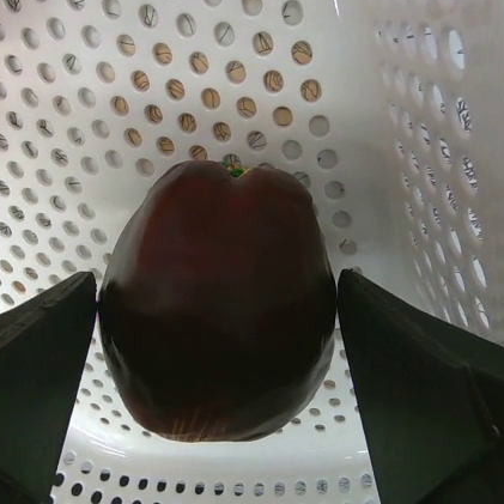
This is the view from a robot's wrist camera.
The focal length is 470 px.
Prompt: Does the TCP fall short of the white basket seen at (113, 55) after 10 cm along its heading? (yes/no)
Response: No.

Prompt: How far apart sideways are the gripper tips and the white basket seen at (113, 55), and in what direction? (Unit: centimeters) Just the number. Count right as positive.
Response: -3.4

